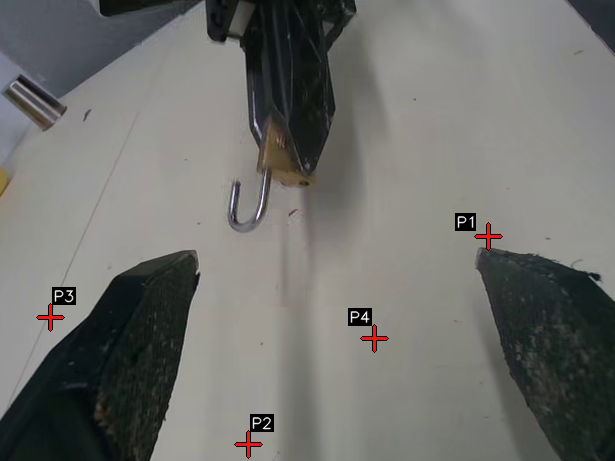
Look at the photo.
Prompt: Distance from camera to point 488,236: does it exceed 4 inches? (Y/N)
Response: Y.

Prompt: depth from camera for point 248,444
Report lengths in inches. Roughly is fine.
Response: 6 inches.

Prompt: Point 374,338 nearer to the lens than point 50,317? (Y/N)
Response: Y.

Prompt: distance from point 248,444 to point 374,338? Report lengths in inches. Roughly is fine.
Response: 3 inches.

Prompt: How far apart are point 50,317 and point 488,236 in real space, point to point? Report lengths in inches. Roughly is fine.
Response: 12 inches.

